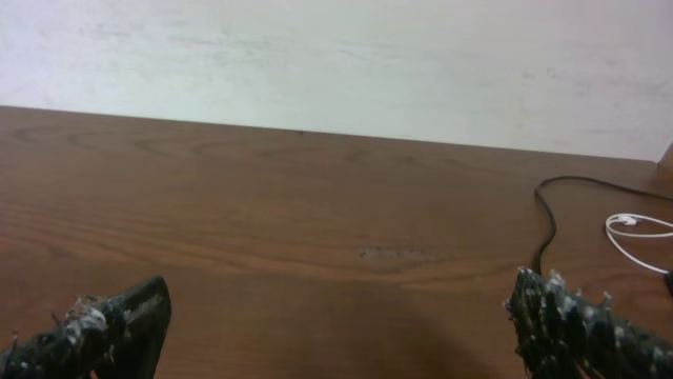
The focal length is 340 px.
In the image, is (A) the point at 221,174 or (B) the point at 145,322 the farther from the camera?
(A) the point at 221,174

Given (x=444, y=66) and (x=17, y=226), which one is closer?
(x=17, y=226)

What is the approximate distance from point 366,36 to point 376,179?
0.227 meters

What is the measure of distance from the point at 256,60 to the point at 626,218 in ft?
1.893

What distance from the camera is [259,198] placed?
0.426 metres

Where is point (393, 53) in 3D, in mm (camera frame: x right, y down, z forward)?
(95, -213, 538)

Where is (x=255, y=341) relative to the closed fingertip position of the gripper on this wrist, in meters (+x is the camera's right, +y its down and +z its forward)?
(-0.060, 0.084, 0.168)

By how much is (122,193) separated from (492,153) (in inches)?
22.28

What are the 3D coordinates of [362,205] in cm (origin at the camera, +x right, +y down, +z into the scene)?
(3.6, 2.2, 42.8)

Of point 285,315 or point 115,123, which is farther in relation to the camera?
point 115,123

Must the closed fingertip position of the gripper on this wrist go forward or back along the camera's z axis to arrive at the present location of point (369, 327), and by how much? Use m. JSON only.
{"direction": "forward", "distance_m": 0.185}

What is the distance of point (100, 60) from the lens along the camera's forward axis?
569 millimetres

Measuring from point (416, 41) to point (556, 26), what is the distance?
0.207 metres

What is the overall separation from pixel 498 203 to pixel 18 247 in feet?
1.783

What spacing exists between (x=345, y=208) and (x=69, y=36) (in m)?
0.540

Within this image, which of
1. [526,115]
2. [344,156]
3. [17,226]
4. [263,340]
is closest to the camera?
[263,340]

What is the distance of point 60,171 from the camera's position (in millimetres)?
449

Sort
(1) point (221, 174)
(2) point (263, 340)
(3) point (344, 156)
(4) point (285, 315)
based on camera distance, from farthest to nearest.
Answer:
(3) point (344, 156) → (1) point (221, 174) → (4) point (285, 315) → (2) point (263, 340)

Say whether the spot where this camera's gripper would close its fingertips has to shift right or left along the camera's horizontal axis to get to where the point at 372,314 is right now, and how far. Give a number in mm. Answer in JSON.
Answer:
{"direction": "right", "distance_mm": 34}

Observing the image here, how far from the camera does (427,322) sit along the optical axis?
0.944 ft

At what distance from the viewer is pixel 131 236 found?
13.90 inches

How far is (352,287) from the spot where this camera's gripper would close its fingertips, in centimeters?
22.8

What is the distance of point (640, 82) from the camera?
0.542 metres

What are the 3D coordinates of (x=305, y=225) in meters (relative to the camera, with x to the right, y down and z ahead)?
(-0.032, 0.043, 0.387)

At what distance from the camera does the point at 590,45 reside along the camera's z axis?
1.702 feet

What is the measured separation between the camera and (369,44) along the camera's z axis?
0.534 metres

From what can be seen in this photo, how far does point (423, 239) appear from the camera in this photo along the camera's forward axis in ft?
1.244
